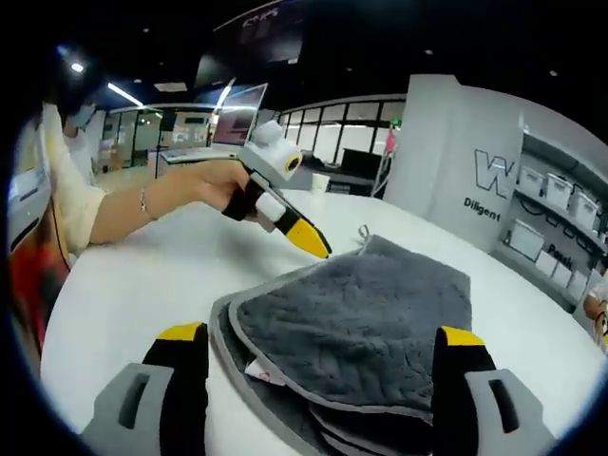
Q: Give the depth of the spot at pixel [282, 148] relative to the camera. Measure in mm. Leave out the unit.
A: 244
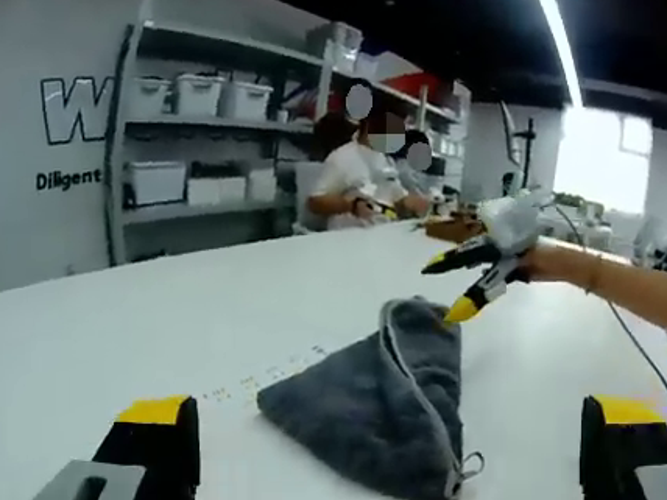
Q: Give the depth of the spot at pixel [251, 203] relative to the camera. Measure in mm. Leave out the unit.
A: 2307
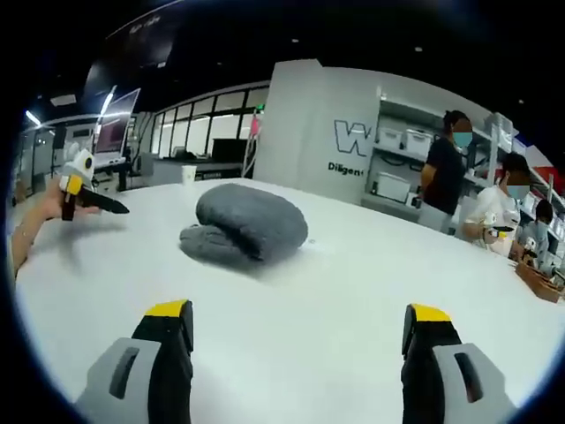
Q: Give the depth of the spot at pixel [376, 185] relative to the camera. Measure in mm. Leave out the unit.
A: 2015
